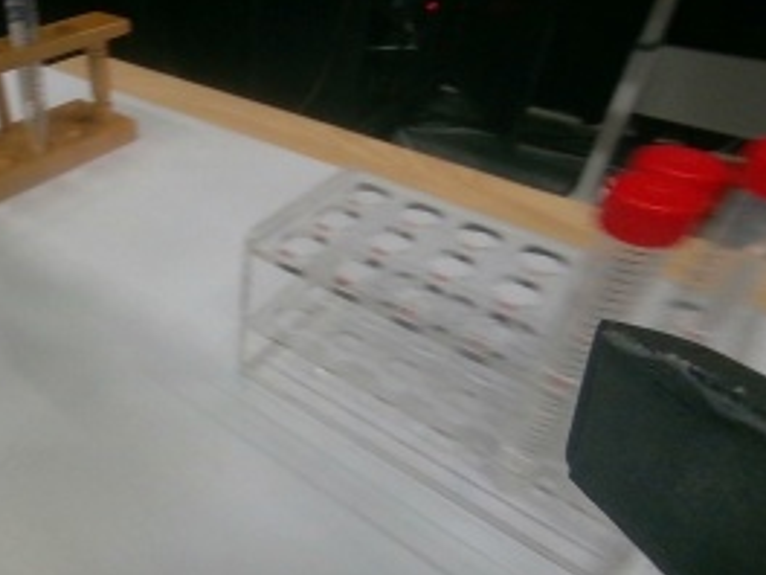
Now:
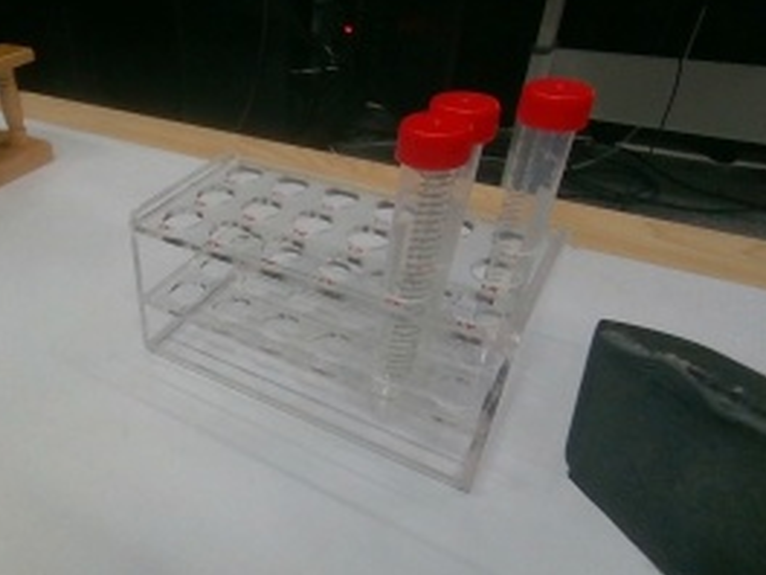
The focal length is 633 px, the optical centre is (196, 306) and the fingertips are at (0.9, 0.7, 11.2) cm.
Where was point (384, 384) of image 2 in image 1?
[518, 459]
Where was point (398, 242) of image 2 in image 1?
[567, 310]
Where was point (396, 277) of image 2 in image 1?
[553, 346]
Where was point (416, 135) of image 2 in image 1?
[631, 203]
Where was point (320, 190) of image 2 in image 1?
[456, 223]
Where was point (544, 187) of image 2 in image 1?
[744, 259]
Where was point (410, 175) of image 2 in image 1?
[605, 243]
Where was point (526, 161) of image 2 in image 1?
[732, 230]
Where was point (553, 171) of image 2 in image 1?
[759, 242]
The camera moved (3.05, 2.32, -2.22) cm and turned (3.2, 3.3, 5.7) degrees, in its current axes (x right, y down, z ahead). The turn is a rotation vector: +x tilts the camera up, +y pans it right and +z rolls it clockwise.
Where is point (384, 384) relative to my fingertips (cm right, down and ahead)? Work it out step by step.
Same point in image 1: (518, 459)
Lens distortion: small
With the camera's turn undone = (518, 459) rotated by (-3.2, -3.3, -5.7) degrees = (492, 461)
Shift in x = 492 - 384 = 108 px
Pixels from centre = 492 - 196 = 296 px
Depth = (focal length * move right - pixels from centre * move ahead) / shift = (633 * 3.05 - 296 * (-2.22)) / 108 = (1930.65 - (-657.12)) / 108 = 2587.77 / 108 = 24.0 cm
Right of the camera = (x - centre x) * depth / focal length = (384 - 196) * 24.0 / 633 = 7.1 cm
Down from the camera = (y - centre y) * depth / focal length = (384 - 306) * 24.0 / 633 = 3.0 cm
From the fingertips = (right, down, depth) - fingertips = (7.1, 3.0, 24.0) - (0.9, 0.7, 11.2) = (6.2, 2.3, 12.8) cm
Between the fingers? no
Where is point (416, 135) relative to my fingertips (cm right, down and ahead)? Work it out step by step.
Same point in image 1: (631, 203)
Lens distortion: small
With the camera's turn undone = (631, 203) rotated by (-3.2, -3.3, -5.7) degrees = (566, 203)
Shift in x = 566 - 416 = 150 px
Pixels from centre = 566 - 196 = 370 px
Depth = (focal length * move right - pixels from centre * move ahead) / shift = (633 * 3.05 - 370 * (-2.22)) / 150 = (1930.65 - (-821.4)) / 150 = 2752.05 / 150 = 18.3 cm
Right of the camera = (x - centre x) * depth / focal length = (416 - 196) * 18.3 / 633 = 6.4 cm
Down from the camera = (y - centre y) * depth / focal length = (135 - 306) * 18.3 / 633 = -4.9 cm
From the fingertips = (right, down, depth) - fingertips = (6.4, -4.9, 18.3) - (0.9, 0.7, 11.2) = (5.5, -5.6, 7.1) cm
Between the fingers? no
